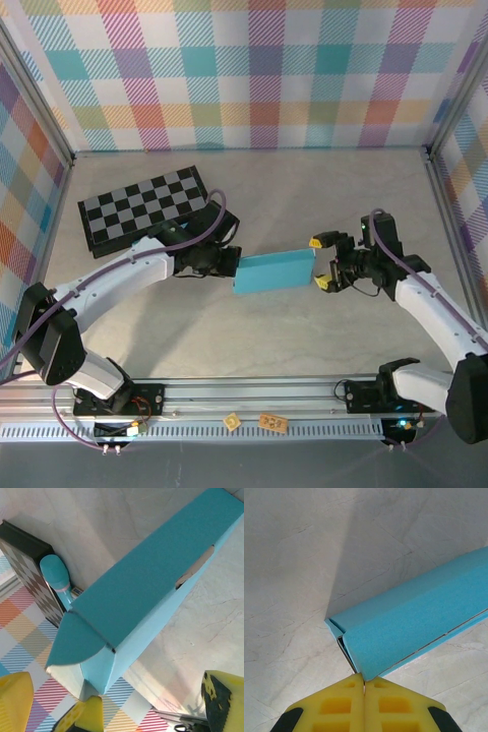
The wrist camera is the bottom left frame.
Input: If you want to line up with the box at 148,588, is it a left or a right move? Use a full sentence.
Output: Relative to the gripper, the box at 148,588 is on the right.
Input: Is the box at 148,588 higher or lower than the gripper's aim point in the wrist camera, and by what distance? Use a full sentence.
Output: In the wrist camera image, the vertical offset of the box at 148,588 from the gripper's pointing line is 0.031 metres up.
Input: Tell me the distance from the camera to the box at 148,588. Use a full sentence.
Output: The distance between the lens and the box at 148,588 is 0.105 metres.
